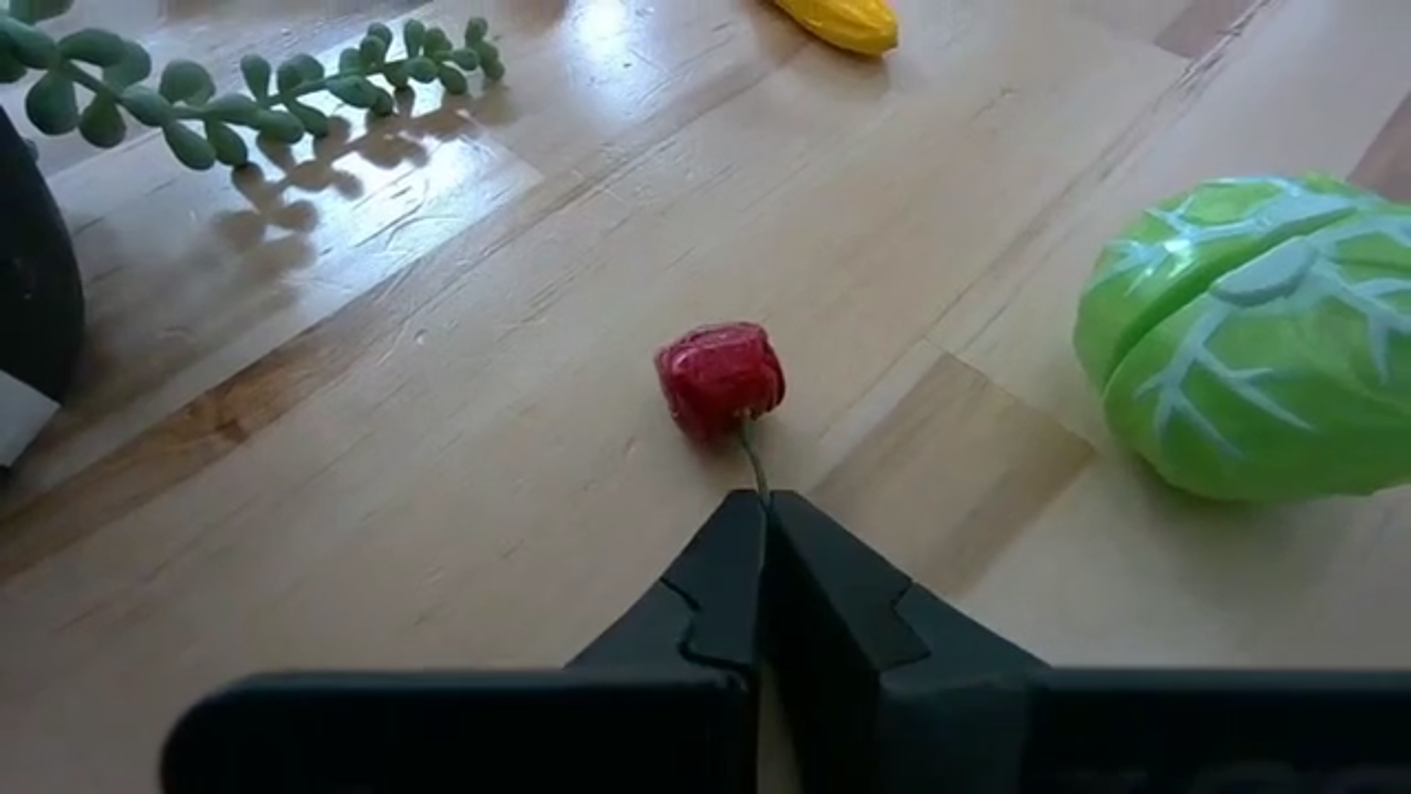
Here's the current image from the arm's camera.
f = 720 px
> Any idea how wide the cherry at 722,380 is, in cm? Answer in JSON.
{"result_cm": 1.9}
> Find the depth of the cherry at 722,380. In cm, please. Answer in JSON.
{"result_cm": 11.3}
